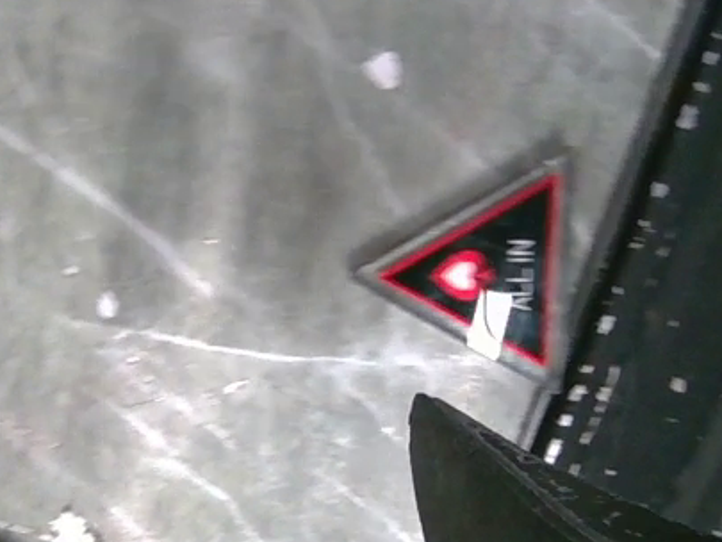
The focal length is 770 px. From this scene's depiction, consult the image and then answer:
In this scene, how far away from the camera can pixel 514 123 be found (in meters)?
0.230

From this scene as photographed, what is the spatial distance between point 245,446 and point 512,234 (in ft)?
0.339

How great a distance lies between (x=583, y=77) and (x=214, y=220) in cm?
11.0

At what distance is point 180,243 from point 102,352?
0.043 m

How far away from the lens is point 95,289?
227mm

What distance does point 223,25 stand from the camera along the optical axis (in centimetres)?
21.7

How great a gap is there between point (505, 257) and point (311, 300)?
5.7 cm

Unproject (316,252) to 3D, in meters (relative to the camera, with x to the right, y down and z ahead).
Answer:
(-0.014, -0.005, 0.231)

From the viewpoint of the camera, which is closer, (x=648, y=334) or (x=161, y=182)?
(x=161, y=182)

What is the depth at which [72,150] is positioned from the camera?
8.60 inches

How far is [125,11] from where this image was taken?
213 millimetres

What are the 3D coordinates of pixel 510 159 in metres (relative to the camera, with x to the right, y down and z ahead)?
(0.041, -0.031, 0.232)

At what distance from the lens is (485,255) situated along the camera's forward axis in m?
0.229

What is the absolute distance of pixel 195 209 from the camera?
0.225 meters

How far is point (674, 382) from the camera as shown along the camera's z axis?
24.8 centimetres

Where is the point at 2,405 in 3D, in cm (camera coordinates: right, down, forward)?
(-11.5, 4.3, 23.1)

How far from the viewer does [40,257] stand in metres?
0.223

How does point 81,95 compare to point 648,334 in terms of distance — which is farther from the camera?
point 648,334

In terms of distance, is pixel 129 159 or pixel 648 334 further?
pixel 648 334

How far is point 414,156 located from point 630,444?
112mm

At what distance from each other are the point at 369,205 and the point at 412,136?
0.075ft
